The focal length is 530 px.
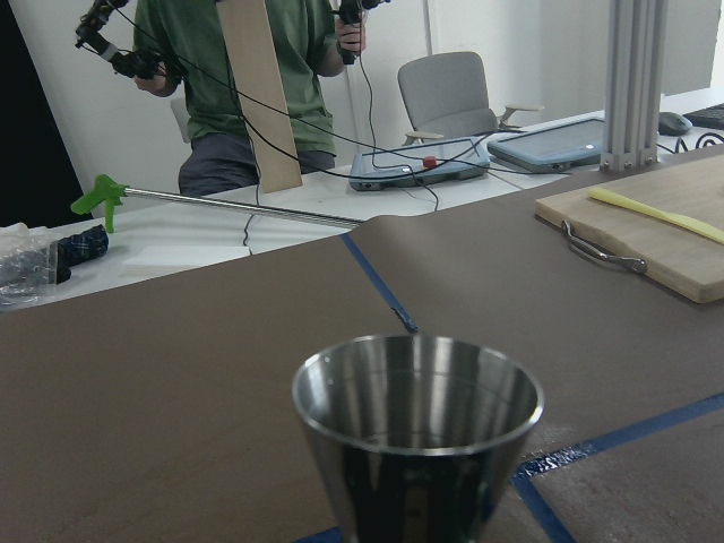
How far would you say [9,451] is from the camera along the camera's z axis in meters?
0.37

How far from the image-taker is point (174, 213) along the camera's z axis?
46.14 inches

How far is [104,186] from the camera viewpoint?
3.507 ft

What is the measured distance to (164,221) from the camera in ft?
3.72

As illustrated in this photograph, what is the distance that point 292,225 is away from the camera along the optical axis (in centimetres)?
99.3

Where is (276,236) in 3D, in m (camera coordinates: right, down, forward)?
(-0.155, -0.068, 0.952)

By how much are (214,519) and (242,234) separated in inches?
29.15

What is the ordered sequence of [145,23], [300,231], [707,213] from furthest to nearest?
[145,23] > [300,231] > [707,213]

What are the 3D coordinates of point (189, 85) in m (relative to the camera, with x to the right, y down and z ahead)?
(-0.480, -0.524, 1.458)

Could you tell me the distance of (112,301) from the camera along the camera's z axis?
56.6 cm

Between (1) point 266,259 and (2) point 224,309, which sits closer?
(2) point 224,309

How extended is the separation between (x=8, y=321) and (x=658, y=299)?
63.0 cm

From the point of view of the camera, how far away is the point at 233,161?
1.39 m

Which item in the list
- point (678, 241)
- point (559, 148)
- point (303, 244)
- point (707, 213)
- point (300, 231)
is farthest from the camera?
point (559, 148)

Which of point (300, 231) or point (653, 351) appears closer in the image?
point (653, 351)

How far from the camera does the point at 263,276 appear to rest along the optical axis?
568 millimetres

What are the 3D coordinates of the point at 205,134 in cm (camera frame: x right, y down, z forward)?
(-44.1, -39.4, 147.7)

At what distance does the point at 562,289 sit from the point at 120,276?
28.78 inches

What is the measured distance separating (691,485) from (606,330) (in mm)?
144

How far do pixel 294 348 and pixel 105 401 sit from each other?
15.0 cm

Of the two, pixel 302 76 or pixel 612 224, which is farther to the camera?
pixel 302 76

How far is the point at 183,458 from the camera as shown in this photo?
0.34 meters

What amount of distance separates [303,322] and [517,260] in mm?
218
